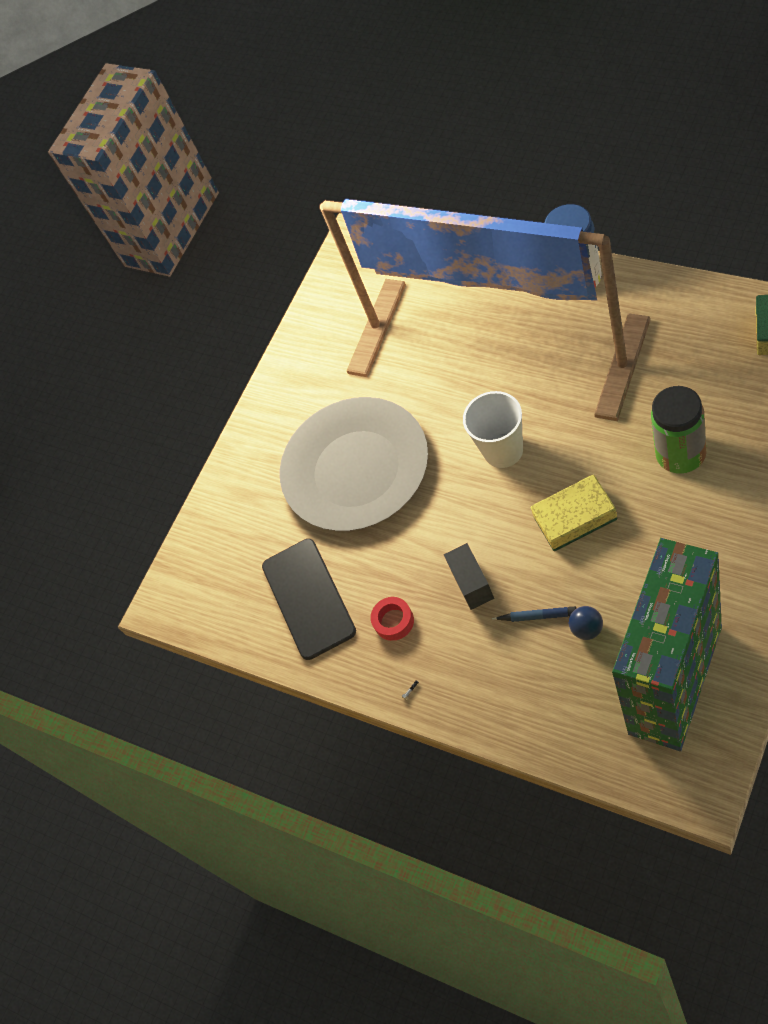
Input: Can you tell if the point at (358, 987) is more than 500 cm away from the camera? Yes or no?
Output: no
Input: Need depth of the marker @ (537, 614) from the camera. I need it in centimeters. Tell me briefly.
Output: The depth of the marker @ (537, 614) is 151 cm.
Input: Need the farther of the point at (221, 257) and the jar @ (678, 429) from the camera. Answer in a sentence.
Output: Between the point at (221, 257) and the jar @ (678, 429), the more distant from the lens is the point at (221, 257).
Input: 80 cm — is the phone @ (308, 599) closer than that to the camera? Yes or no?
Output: no
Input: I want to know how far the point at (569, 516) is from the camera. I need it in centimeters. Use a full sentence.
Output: The distance between the camera and the point at (569, 516) comes out to 154 cm.
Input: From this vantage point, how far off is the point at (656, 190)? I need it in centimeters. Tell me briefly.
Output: The scene depth at the point at (656, 190) is 284 cm.
